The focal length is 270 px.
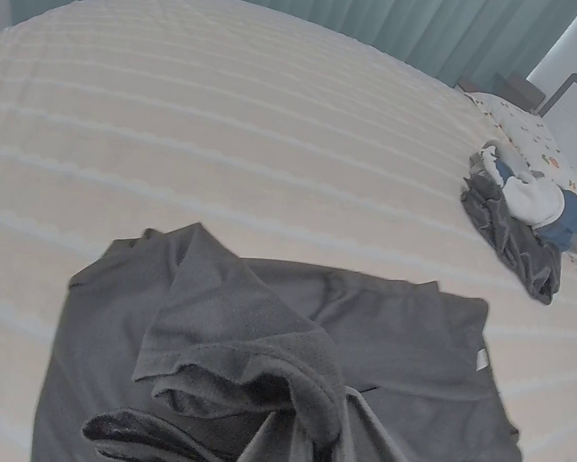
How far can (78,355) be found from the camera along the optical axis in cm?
14.7

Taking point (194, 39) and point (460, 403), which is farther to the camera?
point (194, 39)

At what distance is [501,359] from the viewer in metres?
0.244

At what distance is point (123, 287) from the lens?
180mm

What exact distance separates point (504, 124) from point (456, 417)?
112.6 cm

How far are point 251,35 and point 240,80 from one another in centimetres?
31.2

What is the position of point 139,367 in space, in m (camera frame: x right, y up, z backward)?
(-0.094, -0.081, -0.144)

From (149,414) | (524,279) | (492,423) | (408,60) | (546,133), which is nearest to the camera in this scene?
(149,414)

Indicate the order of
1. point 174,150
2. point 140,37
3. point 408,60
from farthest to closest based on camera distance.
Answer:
1. point 408,60
2. point 140,37
3. point 174,150

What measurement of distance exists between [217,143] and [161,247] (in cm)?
17.4

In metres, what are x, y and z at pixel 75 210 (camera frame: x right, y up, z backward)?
(-0.203, 0.022, -0.222)

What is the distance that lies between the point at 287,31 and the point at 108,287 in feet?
2.894

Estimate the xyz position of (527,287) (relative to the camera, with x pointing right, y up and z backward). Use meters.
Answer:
(0.386, -0.087, -0.329)

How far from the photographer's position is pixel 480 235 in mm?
377

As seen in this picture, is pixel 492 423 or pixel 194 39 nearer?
pixel 492 423

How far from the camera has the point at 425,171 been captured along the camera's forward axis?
0.437 metres

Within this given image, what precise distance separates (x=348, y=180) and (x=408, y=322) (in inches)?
7.87

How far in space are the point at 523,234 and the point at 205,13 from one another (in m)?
0.982

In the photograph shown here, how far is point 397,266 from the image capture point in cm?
28.5

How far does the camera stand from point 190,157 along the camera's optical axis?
0.983ft

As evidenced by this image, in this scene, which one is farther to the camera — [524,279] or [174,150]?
[524,279]

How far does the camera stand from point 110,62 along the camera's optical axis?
38.8cm

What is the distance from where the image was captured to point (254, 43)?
1.917ft
